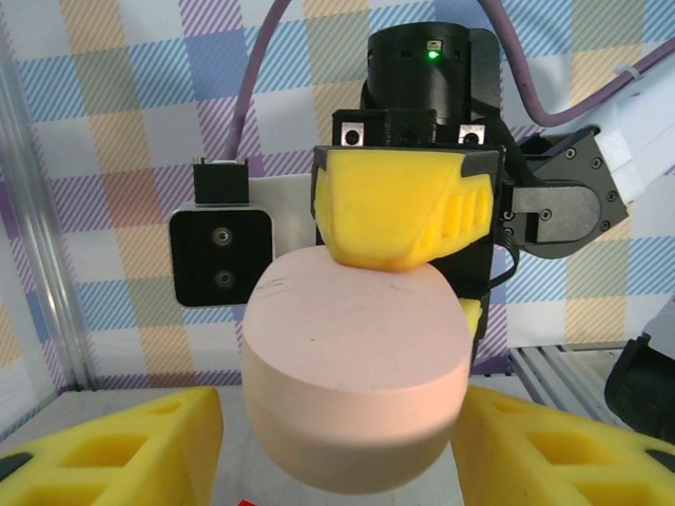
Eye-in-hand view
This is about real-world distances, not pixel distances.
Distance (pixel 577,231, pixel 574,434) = 18.7 centimetres
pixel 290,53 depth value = 58.3 centimetres
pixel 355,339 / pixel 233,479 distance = 46.2 centimetres
